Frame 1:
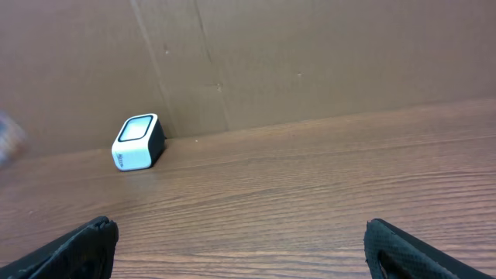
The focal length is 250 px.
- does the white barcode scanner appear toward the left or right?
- Left.
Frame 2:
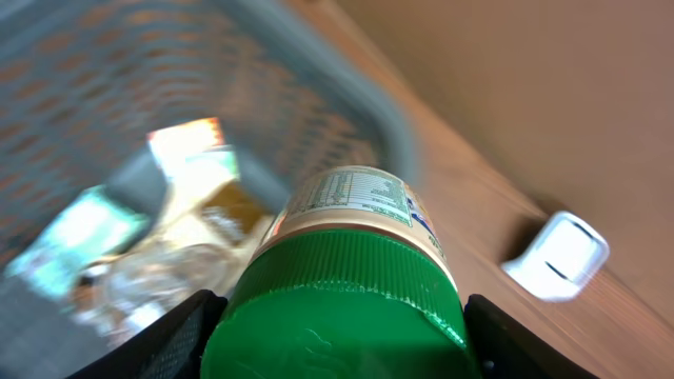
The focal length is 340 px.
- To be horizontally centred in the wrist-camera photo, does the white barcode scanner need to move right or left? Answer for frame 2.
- Left.
